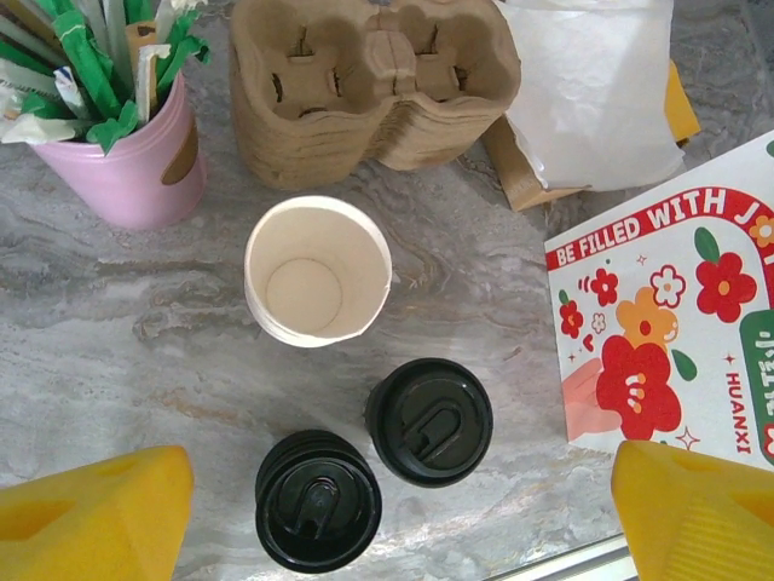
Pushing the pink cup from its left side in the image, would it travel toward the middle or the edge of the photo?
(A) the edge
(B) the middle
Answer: (B) the middle
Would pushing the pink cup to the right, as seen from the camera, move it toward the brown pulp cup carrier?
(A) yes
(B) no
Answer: (A) yes
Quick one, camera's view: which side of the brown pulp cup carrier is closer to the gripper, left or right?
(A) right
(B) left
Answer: (A) right
